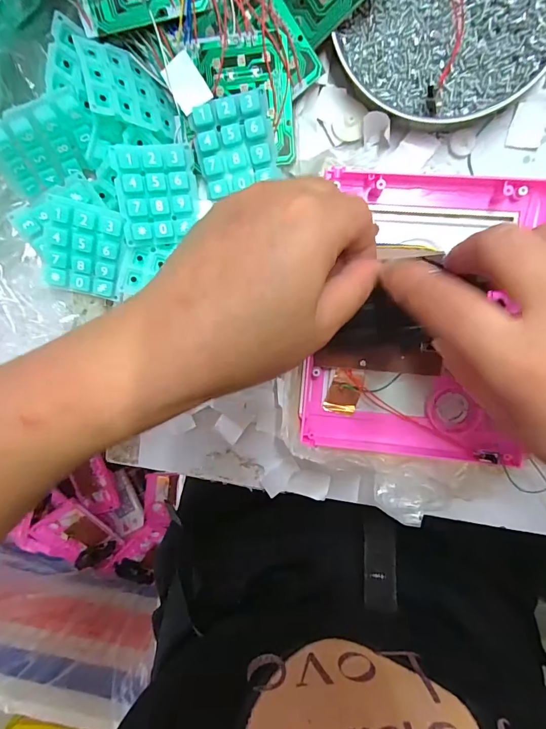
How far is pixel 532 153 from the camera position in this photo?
25.1 centimetres

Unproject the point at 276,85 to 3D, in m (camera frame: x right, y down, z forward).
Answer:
(0.002, -0.169, 0.241)

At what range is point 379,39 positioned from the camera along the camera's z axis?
24.0cm

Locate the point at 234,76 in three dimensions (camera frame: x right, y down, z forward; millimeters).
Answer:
(-24, -175, 241)

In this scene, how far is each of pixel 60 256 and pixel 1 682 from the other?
2.677ft

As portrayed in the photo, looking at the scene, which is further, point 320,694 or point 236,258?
point 320,694

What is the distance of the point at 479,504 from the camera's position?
287mm

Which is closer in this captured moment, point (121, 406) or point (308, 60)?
point (121, 406)

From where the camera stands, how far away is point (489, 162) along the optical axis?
0.255 meters

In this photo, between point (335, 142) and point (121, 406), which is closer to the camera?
point (121, 406)

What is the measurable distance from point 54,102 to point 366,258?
19.5 cm

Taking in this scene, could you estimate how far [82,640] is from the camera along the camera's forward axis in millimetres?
788

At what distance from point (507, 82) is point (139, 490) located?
3.134ft

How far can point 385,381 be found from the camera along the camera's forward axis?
0.827ft

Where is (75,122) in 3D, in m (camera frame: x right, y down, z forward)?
(-0.114, -0.139, 0.229)

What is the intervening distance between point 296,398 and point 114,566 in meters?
0.878

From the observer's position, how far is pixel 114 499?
885 mm

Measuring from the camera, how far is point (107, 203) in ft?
0.843

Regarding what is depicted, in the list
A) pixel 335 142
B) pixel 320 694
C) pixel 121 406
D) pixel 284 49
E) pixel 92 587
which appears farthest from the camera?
pixel 92 587

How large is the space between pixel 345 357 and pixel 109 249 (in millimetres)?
164

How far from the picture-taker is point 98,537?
0.890 metres

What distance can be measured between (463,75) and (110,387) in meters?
0.272

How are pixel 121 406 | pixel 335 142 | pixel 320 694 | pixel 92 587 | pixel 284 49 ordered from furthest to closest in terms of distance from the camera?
1. pixel 92 587
2. pixel 335 142
3. pixel 284 49
4. pixel 320 694
5. pixel 121 406
